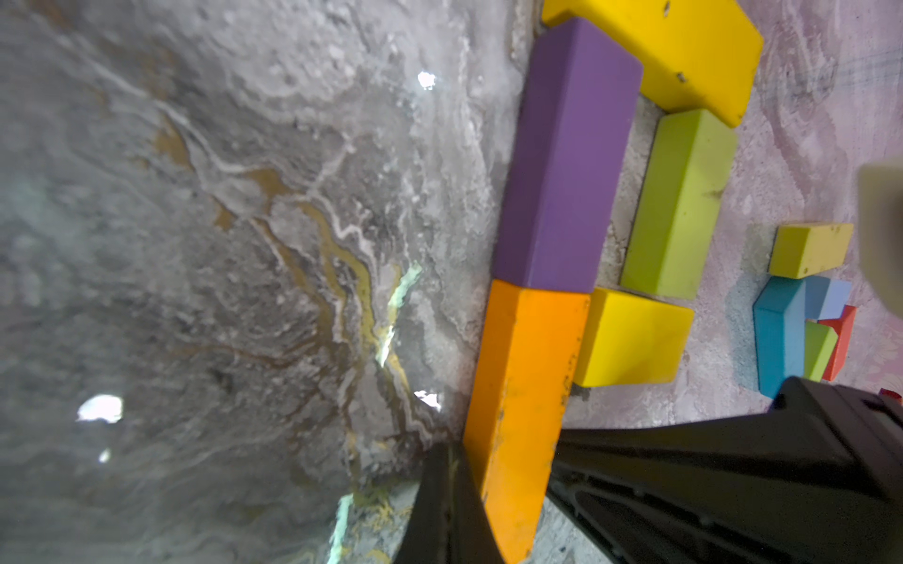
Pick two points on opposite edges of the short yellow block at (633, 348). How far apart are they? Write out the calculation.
Real size ~ 2.9 cm
Edges: (626, 383), (644, 298)
Size in the image = sqrt((644 - 626)**2 + (383 - 298)**2) = 87 px
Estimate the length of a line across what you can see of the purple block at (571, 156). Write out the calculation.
Real size ~ 3.1 cm
Edges: (515, 145), (621, 167)
Size in the image = sqrt((621 - 515)**2 + (167 - 145)**2) = 108 px
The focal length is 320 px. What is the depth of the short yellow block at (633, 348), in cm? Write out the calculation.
Depth = focal length * real size / size in the image = 320 * 2.9 / 87 = 10.7 cm
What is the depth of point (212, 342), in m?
0.06
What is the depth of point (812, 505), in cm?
7.3
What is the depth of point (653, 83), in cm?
10.0
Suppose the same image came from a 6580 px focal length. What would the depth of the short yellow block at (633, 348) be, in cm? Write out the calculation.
Depth = focal length * real size / size in the image = 6580 * 2.9 / 87 = 219.3 cm
